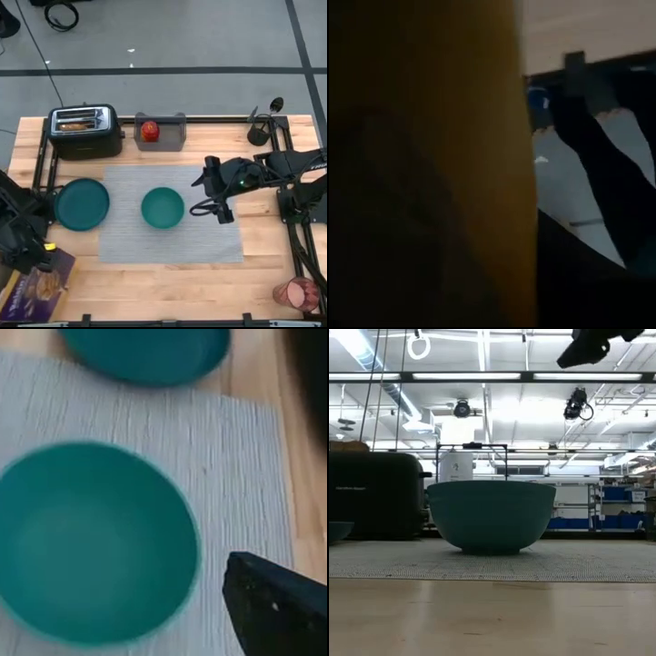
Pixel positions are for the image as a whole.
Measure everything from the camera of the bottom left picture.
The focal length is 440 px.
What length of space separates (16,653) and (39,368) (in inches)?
11.10

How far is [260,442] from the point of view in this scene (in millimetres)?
485

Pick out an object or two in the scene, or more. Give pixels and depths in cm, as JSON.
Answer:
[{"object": "teal bowl", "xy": [89, 540], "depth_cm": 34.9}]

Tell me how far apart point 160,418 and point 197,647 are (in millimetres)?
222

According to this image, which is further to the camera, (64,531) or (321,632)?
(64,531)

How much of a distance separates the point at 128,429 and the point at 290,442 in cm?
17.4

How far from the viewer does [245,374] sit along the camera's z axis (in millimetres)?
532

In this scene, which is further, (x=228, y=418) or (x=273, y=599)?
(x=228, y=418)

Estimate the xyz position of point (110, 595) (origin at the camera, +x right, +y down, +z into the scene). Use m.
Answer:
(-0.040, 0.077, 0.332)

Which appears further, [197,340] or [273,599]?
[197,340]

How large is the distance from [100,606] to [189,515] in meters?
0.094

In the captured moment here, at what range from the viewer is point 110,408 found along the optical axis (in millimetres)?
444

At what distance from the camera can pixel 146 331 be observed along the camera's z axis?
0.508 m

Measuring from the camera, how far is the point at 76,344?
45.5cm

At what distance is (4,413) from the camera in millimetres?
400

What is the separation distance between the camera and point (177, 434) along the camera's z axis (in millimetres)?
455

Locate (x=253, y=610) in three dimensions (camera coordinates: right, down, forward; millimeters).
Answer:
(18, 25, 101)

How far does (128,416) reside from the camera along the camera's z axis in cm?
44.6
